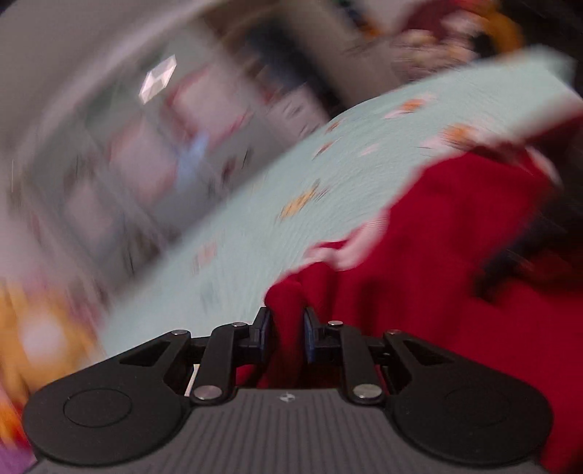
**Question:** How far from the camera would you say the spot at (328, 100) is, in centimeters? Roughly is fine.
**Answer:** Somewhere near 312 cm.

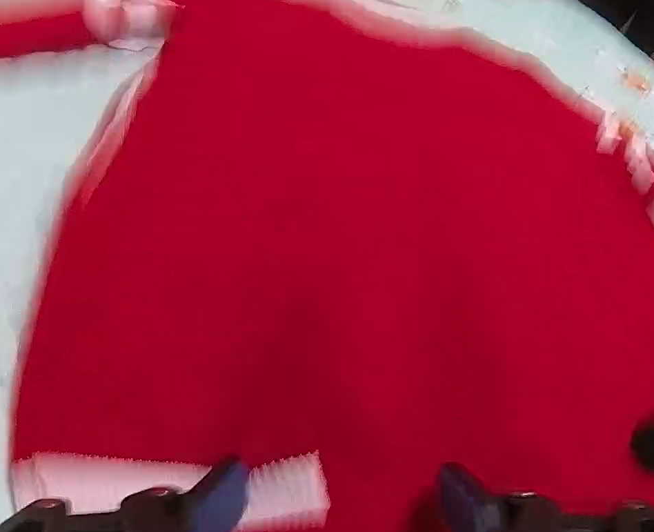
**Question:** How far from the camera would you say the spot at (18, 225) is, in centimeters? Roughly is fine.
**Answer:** Somewhere near 22 cm.

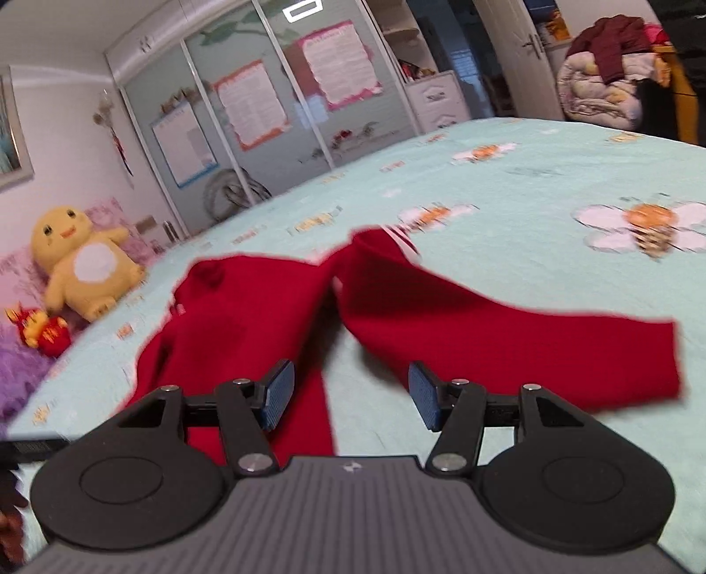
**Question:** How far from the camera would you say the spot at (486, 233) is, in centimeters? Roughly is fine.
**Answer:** Somewhere near 38 cm.

